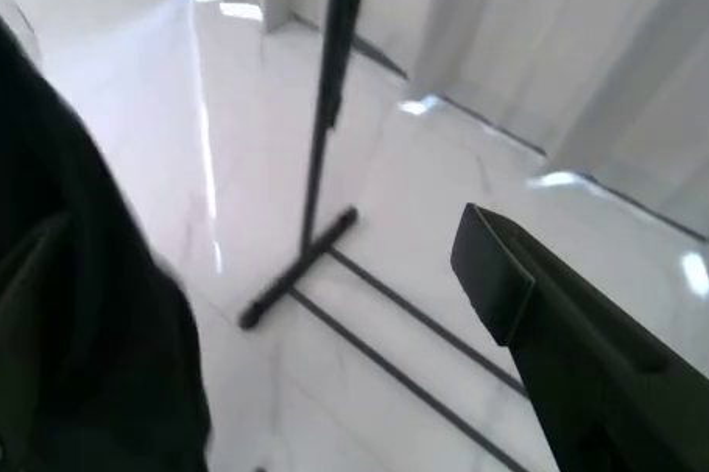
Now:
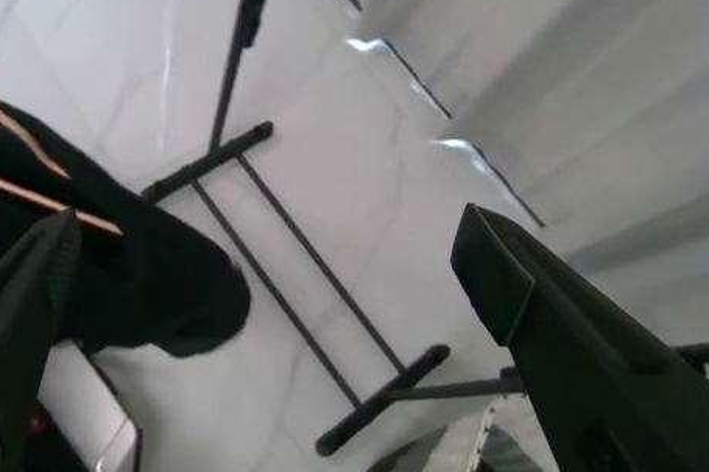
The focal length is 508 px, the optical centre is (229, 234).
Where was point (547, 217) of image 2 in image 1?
[703, 228]
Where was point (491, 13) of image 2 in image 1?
[558, 33]
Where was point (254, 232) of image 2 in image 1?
[374, 330]
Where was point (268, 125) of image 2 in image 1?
[351, 211]
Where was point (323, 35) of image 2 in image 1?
[376, 109]
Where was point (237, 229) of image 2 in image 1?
[354, 331]
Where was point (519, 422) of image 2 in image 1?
out of view
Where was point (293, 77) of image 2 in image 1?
[359, 156]
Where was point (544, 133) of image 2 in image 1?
[665, 136]
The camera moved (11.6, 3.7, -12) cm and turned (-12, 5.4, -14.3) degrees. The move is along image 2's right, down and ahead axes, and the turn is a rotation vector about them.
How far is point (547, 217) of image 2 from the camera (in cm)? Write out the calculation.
Same point in image 1: (703, 228)
Lens distortion: too large to triangulate
Estimated depth: about 136.2 cm
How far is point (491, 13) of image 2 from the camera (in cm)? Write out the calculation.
Same point in image 1: (558, 33)
Lens distortion: small
Without the rotation = (558, 33) rotated by (12, -5.4, 14.3) degrees = (573, 5)
Disparity in x = 573 - 491 = 82 px
Pixels from centre = 573 - 229 = 344 px
Depth = (focal length * move right - pixels from centre * move ahead) / disparity = (508 * 11.6 - 344 * (-12)) / 82 = (5892.8 - (-4128)) / 82 = 10020.8 / 82 = 122.2 cm
